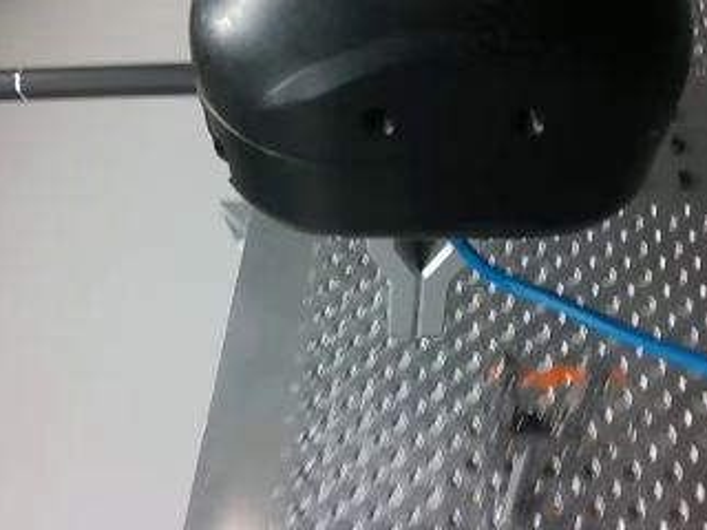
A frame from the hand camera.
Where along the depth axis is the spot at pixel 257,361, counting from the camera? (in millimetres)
403 millimetres
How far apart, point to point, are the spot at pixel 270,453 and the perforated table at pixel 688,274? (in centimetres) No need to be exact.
26 centimetres
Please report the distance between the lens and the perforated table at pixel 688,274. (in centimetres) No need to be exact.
39 centimetres
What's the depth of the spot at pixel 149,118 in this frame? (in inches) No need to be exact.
22 inches
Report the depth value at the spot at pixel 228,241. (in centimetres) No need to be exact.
48 centimetres
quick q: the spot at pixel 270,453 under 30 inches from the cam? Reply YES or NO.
YES
